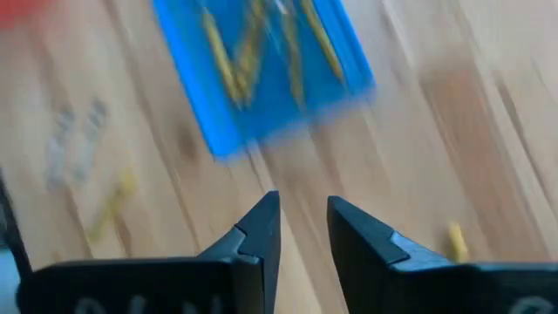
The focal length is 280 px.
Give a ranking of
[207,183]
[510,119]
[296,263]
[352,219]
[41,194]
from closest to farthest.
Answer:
[352,219]
[510,119]
[296,263]
[207,183]
[41,194]

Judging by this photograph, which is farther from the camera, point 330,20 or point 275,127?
point 275,127

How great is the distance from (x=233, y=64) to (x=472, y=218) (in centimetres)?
21.9

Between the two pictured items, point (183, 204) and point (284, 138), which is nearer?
point (284, 138)

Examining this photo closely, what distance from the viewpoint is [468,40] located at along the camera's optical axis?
0.197 meters

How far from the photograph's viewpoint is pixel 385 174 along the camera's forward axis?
216 millimetres

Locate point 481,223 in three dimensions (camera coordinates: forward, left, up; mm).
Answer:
(199, -141, -47)

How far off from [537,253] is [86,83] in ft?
1.369

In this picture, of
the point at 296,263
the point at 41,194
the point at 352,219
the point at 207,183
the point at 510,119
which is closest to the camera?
the point at 352,219

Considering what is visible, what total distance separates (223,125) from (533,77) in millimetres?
213

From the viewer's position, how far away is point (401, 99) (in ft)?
0.690

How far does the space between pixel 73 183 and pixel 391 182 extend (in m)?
0.322

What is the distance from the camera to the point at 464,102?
19.9cm

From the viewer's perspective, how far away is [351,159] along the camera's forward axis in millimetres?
222

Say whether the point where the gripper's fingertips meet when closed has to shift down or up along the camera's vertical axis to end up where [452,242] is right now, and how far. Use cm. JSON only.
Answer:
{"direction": "down", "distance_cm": 4.3}

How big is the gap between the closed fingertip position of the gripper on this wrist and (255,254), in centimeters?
5.0

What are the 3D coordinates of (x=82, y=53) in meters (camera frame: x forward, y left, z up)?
(0.293, 0.210, 0.109)

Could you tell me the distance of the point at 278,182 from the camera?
240 millimetres

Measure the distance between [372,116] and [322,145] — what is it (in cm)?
4.4

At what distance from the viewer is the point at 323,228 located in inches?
9.09

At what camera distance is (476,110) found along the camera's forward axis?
0.197 meters

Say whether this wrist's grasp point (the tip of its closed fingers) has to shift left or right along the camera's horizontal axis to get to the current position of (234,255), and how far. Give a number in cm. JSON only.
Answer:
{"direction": "left", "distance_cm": 2.1}

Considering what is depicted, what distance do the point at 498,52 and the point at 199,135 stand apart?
23.9 cm

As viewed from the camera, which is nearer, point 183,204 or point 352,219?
point 352,219

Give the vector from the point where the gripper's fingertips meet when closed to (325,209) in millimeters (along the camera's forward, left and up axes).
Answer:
(121, -24, -24)

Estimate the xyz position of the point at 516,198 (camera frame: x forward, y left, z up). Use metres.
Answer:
(0.193, -0.160, -0.028)

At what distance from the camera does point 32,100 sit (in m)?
0.316
